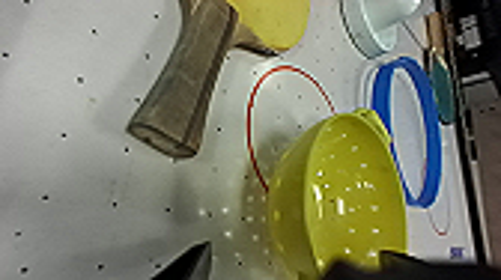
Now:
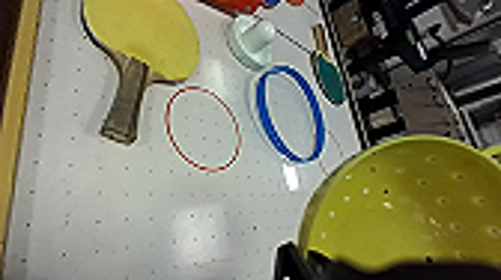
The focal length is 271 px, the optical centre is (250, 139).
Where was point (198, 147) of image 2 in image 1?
hidden
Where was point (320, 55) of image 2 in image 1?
[434, 54]
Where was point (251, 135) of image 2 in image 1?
hidden
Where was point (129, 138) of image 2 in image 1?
[186, 152]
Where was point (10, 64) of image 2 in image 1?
out of view
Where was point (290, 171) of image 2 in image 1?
hidden
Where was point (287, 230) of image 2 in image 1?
out of view
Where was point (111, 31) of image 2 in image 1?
out of view
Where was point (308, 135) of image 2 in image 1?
[418, 164]
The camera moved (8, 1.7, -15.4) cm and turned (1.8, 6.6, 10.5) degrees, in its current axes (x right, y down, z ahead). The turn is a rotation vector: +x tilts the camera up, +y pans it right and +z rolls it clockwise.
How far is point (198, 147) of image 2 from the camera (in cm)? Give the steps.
Same point in image 1: hidden, so can't triangulate
Depth ≈ 36.0 cm
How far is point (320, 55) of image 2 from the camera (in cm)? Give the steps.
Same point in image 1: (434, 54)
Lens distortion: small
Corrected for the turn = (434, 54) rotated by (-1.8, -6.6, -10.5) degrees = (374, 41)
Parallax in x = 374 - 320 = 54 px
Pixels from centre = 374 - 250 = 124 px
Depth = (focal length × move right - pixels from centre × move ahead) / parallax = (271 × 8 - 124 × (-15.4)) / 54 = (2168 - (-1909.6)) / 54 = 4077.6 / 54 = 75.5 cm
